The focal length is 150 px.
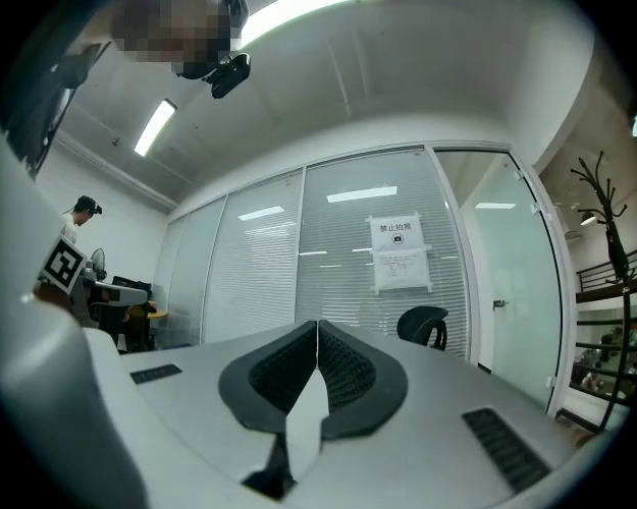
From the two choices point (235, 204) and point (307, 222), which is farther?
point (235, 204)

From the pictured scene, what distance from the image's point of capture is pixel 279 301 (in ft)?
3.334

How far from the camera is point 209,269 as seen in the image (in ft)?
4.623

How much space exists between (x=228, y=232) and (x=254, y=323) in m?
0.937

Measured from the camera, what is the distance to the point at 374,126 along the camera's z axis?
44.09 inches

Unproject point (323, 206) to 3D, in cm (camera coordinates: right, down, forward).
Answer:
(3.7, -35.3, 109.0)

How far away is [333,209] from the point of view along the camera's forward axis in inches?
41.35

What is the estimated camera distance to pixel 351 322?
2.669ft

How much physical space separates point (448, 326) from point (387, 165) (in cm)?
111.8

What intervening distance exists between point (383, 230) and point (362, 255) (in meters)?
0.199

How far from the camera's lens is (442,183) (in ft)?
2.597

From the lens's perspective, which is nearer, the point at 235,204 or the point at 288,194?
the point at 288,194

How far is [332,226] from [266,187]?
0.866m

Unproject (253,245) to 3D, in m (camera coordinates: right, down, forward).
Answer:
(-0.552, -0.071, 1.249)

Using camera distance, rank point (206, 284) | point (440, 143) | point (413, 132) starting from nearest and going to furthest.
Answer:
1. point (440, 143)
2. point (413, 132)
3. point (206, 284)

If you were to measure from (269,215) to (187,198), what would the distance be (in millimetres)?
2362

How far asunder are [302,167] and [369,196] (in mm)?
703

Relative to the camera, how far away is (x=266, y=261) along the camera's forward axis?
1.152 meters

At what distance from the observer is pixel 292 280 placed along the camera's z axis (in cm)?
102.4

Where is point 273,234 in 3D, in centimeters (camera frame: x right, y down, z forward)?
(-35.7, -15.7, 119.6)

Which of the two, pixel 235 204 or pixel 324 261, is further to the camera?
pixel 235 204

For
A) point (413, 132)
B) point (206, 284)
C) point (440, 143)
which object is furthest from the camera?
point (206, 284)

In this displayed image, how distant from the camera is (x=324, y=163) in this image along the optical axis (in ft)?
3.952
